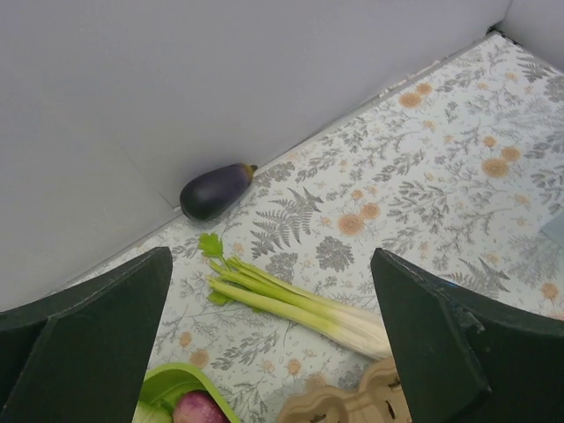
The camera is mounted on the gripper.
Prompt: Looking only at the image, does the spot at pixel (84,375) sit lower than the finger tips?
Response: yes

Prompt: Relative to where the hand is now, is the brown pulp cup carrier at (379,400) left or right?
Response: right

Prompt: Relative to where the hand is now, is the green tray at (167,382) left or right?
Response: left

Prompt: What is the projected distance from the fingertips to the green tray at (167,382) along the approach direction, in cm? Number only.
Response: 4

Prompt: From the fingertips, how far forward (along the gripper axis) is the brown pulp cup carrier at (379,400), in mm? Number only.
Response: 12

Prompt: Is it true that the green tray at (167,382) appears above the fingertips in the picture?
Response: no

